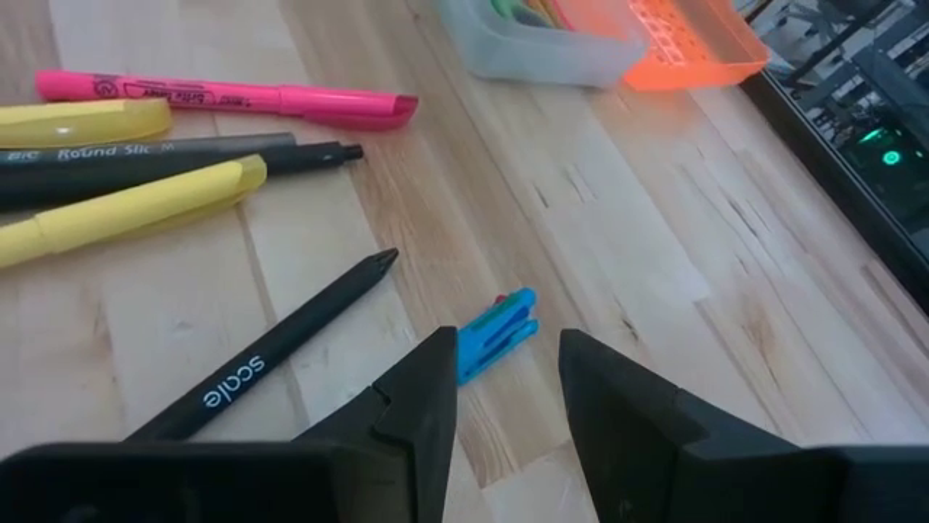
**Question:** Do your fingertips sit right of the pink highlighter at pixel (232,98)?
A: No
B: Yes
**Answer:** B

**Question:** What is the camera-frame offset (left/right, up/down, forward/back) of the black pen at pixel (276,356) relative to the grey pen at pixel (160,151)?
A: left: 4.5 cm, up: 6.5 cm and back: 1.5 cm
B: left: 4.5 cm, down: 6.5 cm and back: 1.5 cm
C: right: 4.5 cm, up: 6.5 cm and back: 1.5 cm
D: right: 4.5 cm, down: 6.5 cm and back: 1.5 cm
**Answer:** D

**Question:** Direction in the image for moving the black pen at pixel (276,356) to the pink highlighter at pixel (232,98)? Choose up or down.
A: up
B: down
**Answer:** A

